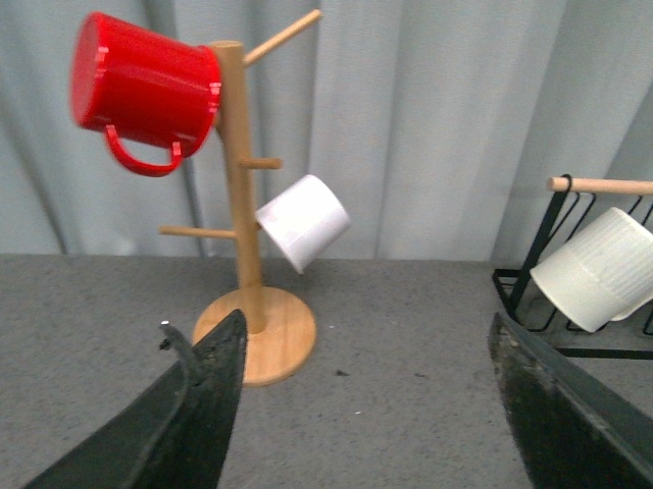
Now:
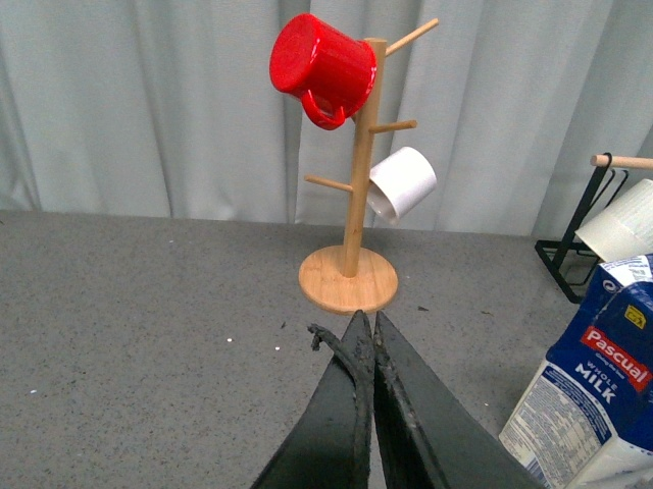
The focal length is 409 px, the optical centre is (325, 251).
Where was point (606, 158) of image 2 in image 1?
[565, 181]
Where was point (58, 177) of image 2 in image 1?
out of view
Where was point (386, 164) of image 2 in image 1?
[282, 200]
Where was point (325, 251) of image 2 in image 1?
[233, 296]
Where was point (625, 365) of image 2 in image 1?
out of view
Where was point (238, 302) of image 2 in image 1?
[110, 373]
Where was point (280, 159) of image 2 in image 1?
[177, 184]
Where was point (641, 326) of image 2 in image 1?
out of view
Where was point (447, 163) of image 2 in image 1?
[380, 183]
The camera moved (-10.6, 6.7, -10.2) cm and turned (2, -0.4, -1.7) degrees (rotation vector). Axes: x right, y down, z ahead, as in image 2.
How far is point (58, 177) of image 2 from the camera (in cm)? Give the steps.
Same point in image 1: out of view, so can't triangulate
Estimated depth: about 61.2 cm
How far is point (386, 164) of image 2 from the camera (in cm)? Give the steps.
Same point in image 1: (282, 200)
Lens distortion: small
Without the rotation = (282, 200) rotated by (-2, 0.4, 1.7) degrees = (286, 213)
Disparity in x = 286 - 386 = -100 px
Pixels from centre = 286 - 325 = -39 px
Depth = (focal length * move right - pixels from centre * move ahead) / disparity = (409 * (-10.6) - (-39) * (-10.2)) / (-100) = (-4335.4 - 397.8) / (-100) = -4733.2 / (-100) = 47.3 cm
